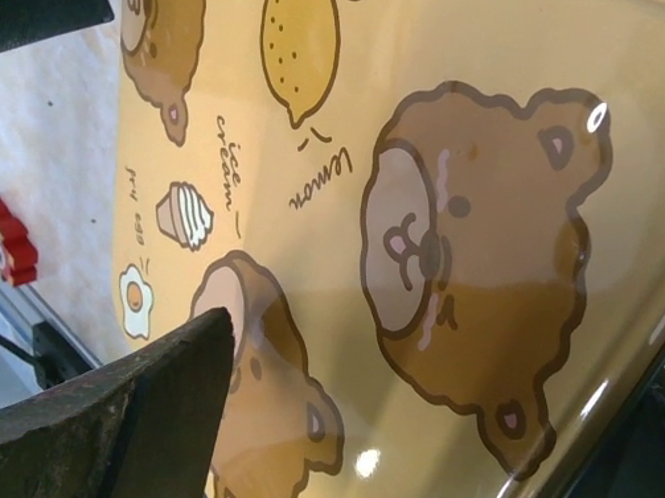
* **pixel <176, 422> range from camera:** 11.2cm
* **pixel <271, 230> range from camera:** 13.6cm
* **pixel <611, 394> range from camera:** 7.7cm
* **pixel <313, 428> range from camera:** 13.2cm
* **pixel <462, 91> range from camera:** 8.9cm
